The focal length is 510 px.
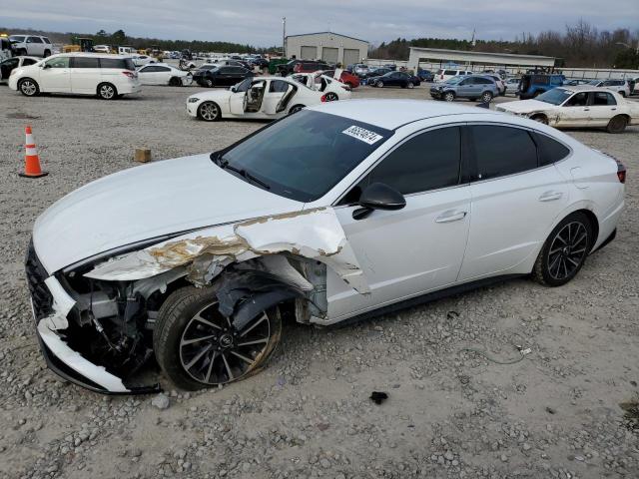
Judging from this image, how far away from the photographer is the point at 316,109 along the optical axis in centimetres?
420

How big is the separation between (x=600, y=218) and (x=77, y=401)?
4.40 m

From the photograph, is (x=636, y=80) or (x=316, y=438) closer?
(x=316, y=438)

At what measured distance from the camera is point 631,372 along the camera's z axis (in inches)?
136

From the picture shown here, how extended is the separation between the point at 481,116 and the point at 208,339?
2662mm

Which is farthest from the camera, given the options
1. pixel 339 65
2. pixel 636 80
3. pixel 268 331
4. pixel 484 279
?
pixel 339 65

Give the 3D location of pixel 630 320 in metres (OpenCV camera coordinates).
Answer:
(2.53, 0.66, 4.12)

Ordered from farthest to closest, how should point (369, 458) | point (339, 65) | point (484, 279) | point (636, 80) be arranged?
point (339, 65), point (636, 80), point (484, 279), point (369, 458)

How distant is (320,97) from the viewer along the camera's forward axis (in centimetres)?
1500

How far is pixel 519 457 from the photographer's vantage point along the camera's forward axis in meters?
2.68

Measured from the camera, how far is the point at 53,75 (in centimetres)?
1777

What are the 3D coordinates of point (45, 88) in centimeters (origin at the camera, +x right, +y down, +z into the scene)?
(-970, -535, 1794)

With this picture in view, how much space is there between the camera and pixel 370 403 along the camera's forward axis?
303 cm

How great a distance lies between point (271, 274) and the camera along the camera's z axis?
2986 millimetres

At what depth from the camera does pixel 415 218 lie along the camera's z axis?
133 inches

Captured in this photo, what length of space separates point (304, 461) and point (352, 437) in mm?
319

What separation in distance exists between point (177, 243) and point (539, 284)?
3.37 meters

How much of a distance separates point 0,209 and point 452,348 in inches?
210

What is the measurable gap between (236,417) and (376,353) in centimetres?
111

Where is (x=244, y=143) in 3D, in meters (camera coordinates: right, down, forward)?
(-0.62, -0.80, 4.20)

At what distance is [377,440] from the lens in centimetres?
275

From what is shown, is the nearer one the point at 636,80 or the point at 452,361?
the point at 452,361

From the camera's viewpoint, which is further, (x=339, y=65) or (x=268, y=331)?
(x=339, y=65)
